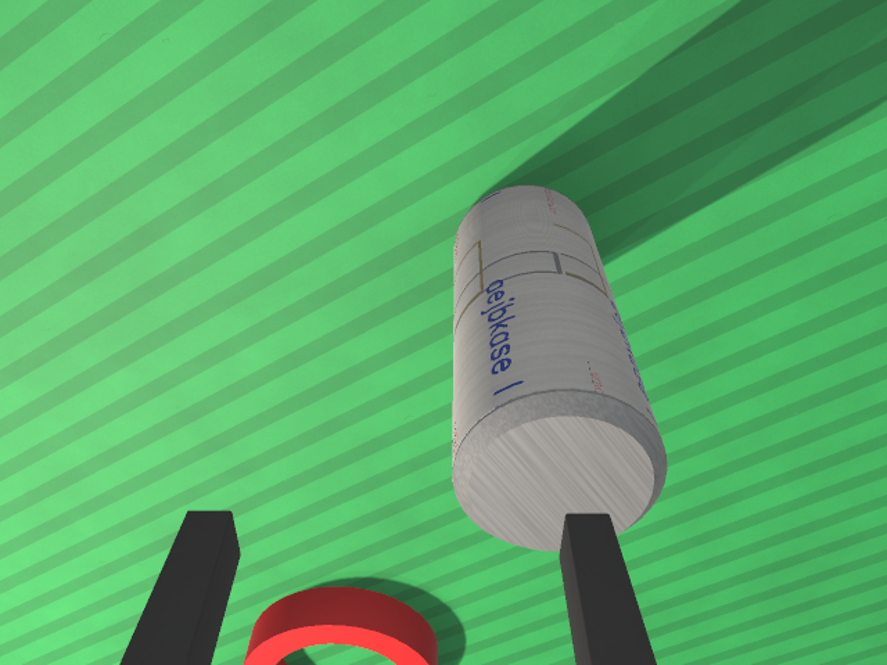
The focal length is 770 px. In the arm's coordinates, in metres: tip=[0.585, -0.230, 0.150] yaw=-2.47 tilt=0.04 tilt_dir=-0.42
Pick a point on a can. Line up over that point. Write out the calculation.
Can: pixel (543, 377)
Where the gripper would land: (430, 164)
Error right in the picture ≈ 0.031 m
Error up in the picture ≈ -0.006 m
Picture right, in the arm's axes = (cos(yaw), sin(yaw)) = (cos(-2.47), sin(-2.47)) = (-0.783, -0.622)
Picture up, in the arm's axes = (-sin(yaw), cos(yaw)) = (0.622, -0.783)
Move = error right × picture right + error up × picture up = 0.031 × (-0.783, -0.622) + (-0.006) × (0.622, -0.783) = (-0.028, -0.015) m
Goal = tip + move = (0.585, -0.230) + (-0.028, -0.015) = (0.557, -0.245) m
Length of the move = √((-0.028)² + (-0.015)²) = 0.032 m
Already lined up (within 0.02 m)? 0.032 ≥ 0.02, so no
